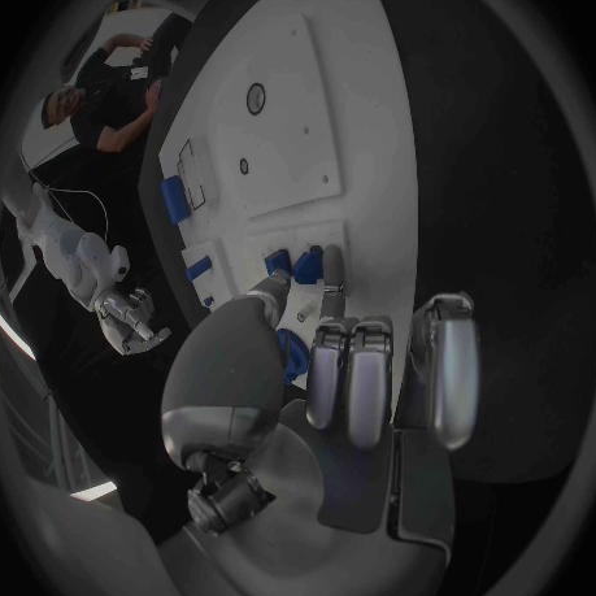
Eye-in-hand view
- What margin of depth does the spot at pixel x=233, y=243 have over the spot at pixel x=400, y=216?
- 11.8 centimeters.
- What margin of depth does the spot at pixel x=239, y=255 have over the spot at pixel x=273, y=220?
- 5.6 centimeters.
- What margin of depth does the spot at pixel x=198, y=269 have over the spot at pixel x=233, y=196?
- 5.4 centimeters.
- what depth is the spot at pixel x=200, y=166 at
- 16.9 centimeters.
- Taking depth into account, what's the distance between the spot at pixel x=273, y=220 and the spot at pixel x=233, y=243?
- 8.2 centimeters.
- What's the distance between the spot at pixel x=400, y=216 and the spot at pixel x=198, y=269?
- 25.3 centimeters.
